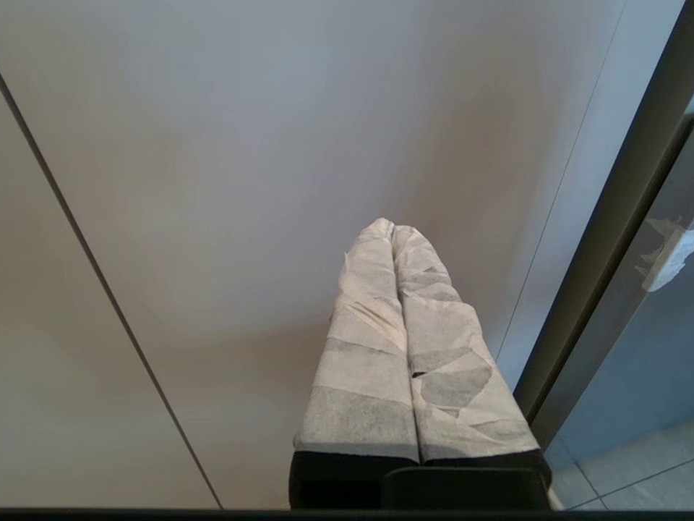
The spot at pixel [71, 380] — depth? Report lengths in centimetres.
about 46.4 cm
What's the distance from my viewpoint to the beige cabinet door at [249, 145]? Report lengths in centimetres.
about 35.9 cm
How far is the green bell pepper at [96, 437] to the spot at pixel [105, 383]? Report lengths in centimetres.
I can't spot any green bell pepper.
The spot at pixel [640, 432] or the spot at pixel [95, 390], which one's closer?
the spot at pixel [95, 390]
